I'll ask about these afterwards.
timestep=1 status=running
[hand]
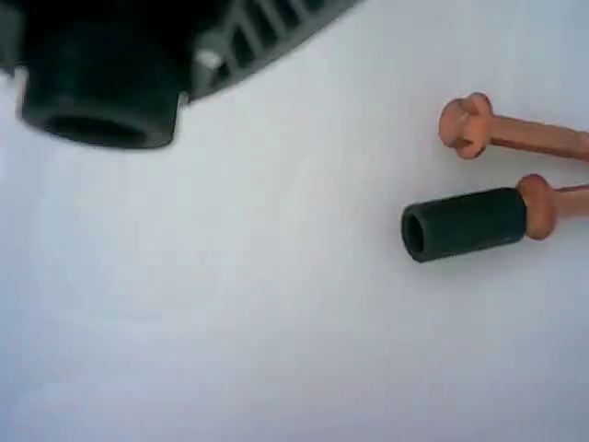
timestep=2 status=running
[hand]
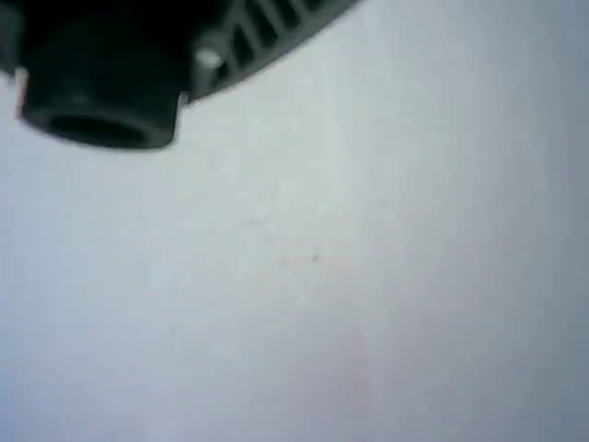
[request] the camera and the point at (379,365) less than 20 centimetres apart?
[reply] No
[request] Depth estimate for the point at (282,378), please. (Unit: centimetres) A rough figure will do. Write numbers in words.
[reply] Twenty-nine centimetres
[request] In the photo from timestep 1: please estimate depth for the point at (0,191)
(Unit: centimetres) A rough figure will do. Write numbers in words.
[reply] Twenty-nine centimetres
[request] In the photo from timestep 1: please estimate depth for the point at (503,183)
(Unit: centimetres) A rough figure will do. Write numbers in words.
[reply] Twenty-seven centimetres
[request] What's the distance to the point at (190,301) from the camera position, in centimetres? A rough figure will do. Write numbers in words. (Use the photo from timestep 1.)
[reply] Twenty-nine centimetres
